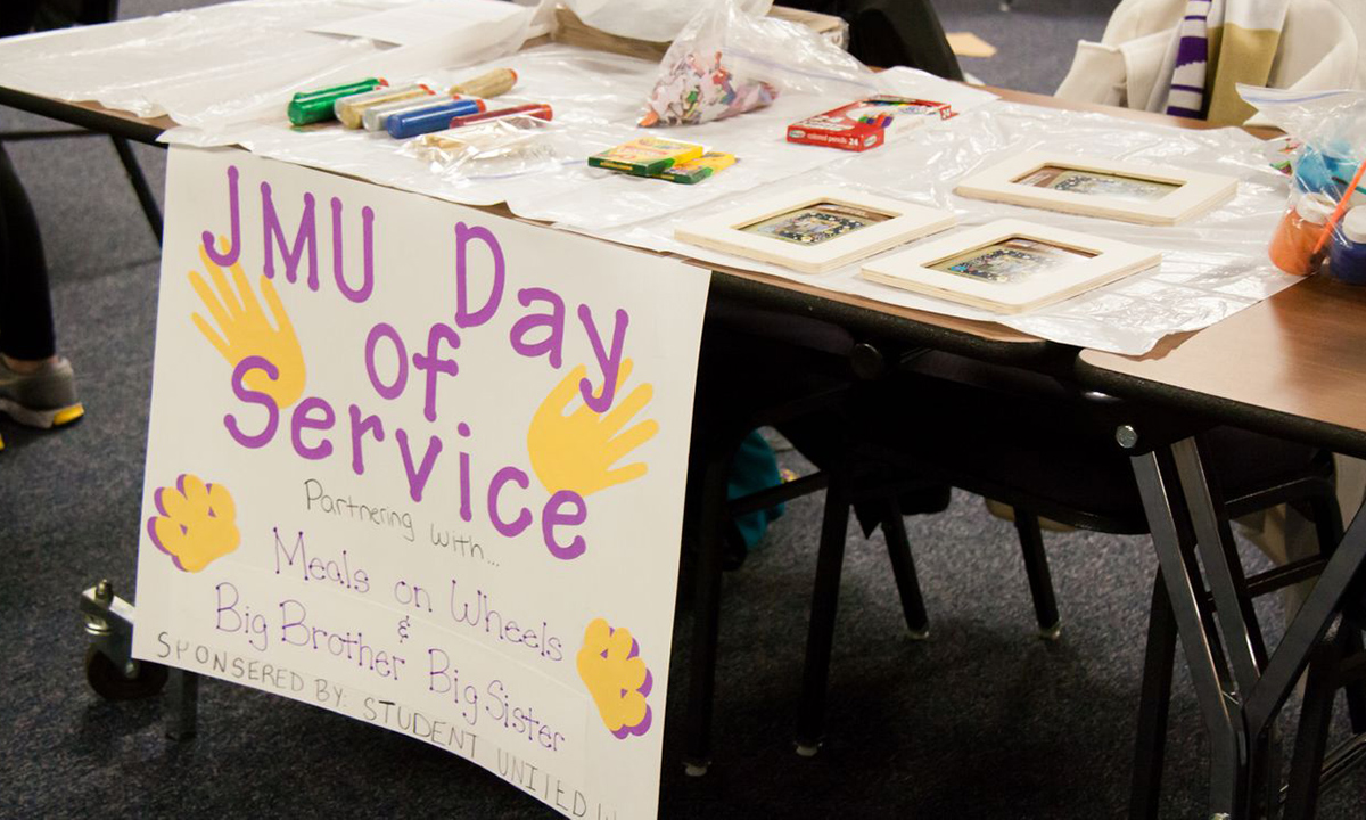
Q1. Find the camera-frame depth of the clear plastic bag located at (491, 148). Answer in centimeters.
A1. 232.4 cm, roughly.

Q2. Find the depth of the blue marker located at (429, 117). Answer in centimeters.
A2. 240.2 cm, roughly.

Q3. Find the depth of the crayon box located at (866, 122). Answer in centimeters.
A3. 240.7 cm, roughly.

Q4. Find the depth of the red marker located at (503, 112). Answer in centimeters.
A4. 245.2 cm, roughly.

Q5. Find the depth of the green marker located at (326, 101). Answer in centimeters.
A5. 244.9 cm, roughly.

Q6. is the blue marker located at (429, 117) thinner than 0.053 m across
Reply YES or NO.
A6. YES

